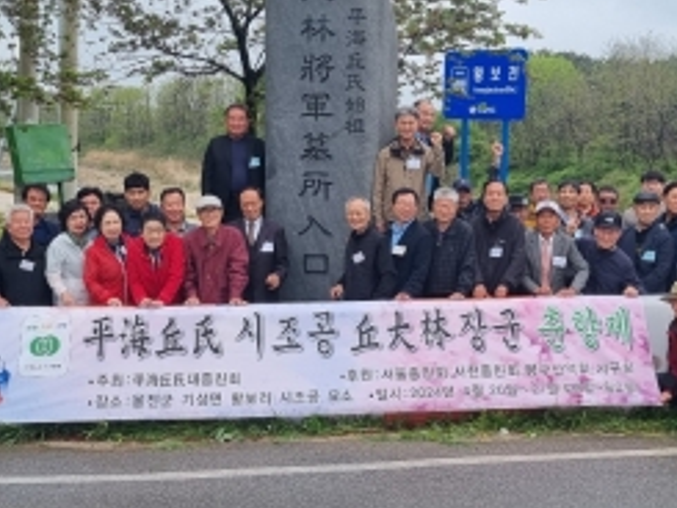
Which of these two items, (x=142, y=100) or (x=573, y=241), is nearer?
(x=573, y=241)

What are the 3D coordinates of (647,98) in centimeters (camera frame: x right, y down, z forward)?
(793, -400, 2950)

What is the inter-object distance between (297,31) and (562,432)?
12.3 feet

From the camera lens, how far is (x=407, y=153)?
925cm

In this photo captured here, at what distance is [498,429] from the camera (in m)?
7.75

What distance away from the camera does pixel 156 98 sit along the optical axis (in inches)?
1243

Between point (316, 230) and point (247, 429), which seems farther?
point (316, 230)

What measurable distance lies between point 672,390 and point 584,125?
84.8 feet

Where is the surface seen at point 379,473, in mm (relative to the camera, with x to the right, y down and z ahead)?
(239, 1261, 6693)

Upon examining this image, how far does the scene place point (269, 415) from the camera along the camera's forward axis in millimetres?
7714

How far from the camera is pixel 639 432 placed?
25.5ft

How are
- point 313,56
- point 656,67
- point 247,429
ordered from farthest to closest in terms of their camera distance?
point 656,67
point 313,56
point 247,429

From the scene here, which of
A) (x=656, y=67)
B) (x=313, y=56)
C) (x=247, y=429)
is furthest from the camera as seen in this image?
(x=656, y=67)

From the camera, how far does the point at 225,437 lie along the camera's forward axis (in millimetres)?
7518

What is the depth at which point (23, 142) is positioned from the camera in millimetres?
12916

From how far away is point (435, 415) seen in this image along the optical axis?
26.0ft

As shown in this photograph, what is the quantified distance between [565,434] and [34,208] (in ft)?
14.7

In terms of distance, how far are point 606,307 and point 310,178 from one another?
2.60m

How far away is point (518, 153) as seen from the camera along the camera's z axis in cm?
3622

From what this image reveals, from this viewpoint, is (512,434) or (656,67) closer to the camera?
(512,434)

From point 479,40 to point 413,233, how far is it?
7578mm

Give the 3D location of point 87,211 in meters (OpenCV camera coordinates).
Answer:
(-1.87, -0.32, 8.67)

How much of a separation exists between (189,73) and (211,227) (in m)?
7.63
